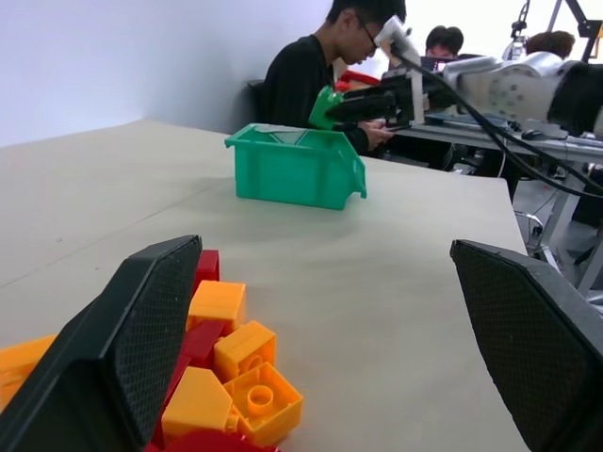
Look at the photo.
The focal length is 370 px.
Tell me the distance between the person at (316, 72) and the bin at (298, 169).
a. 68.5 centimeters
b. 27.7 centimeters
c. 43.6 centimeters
a. 68.5 centimeters
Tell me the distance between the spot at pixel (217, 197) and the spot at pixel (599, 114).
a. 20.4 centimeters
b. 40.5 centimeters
b. 40.5 centimeters
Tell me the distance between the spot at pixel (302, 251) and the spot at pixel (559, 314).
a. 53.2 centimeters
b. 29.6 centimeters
b. 29.6 centimeters
